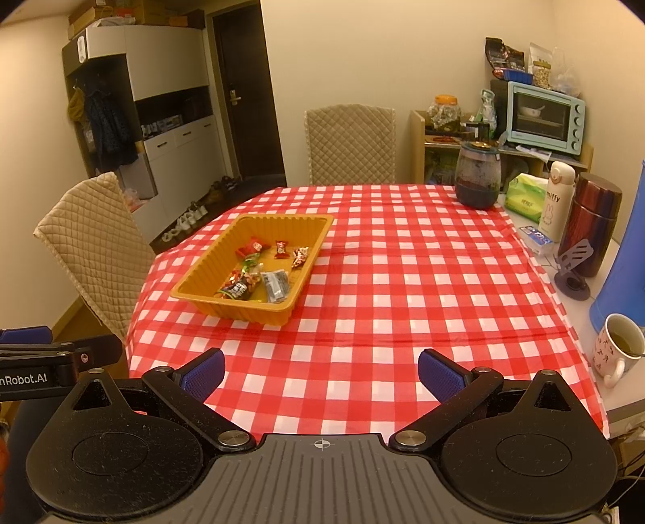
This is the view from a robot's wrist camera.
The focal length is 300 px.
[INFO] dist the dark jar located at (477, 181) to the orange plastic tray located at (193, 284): 681 millimetres.
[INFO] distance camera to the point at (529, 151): 1039 millimetres.
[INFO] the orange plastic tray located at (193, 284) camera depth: 481 millimetres.
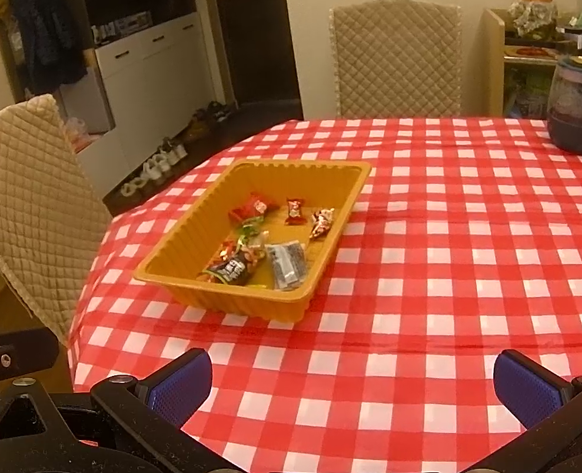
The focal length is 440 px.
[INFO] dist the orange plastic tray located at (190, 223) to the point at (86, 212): 766 millimetres.
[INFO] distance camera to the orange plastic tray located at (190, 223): 552 millimetres.
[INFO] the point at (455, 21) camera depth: 1202 millimetres.
